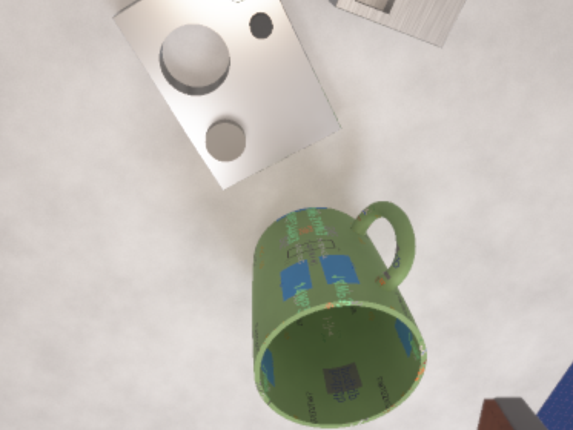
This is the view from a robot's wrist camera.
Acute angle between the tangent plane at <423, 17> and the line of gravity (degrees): 90 deg
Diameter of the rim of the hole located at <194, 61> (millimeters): 38 millimetres
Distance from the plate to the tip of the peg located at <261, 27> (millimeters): 9 millimetres
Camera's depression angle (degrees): 61 deg
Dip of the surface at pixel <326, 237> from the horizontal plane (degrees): 87 deg
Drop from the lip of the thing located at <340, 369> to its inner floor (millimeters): 104 millimetres
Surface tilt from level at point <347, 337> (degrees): 87 deg
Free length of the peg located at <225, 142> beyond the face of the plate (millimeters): 6 millimetres
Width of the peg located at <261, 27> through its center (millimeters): 12 millimetres
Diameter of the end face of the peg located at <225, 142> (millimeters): 23 millimetres
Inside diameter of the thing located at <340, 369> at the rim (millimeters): 86 millimetres
